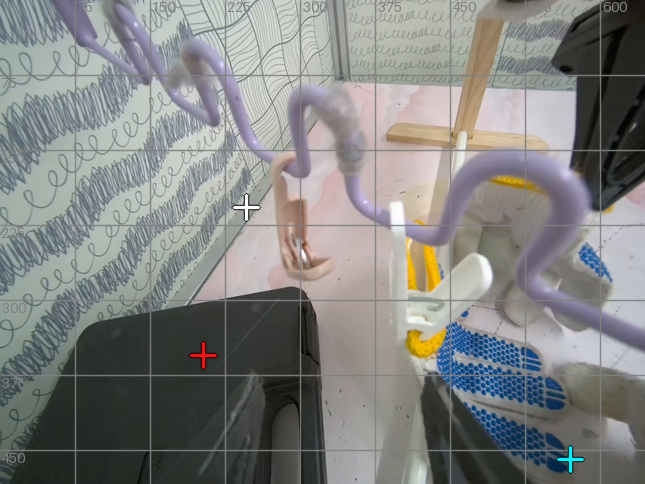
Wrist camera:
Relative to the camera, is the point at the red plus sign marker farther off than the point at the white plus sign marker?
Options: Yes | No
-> No
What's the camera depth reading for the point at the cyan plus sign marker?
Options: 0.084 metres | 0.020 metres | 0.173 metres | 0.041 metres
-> 0.173 metres
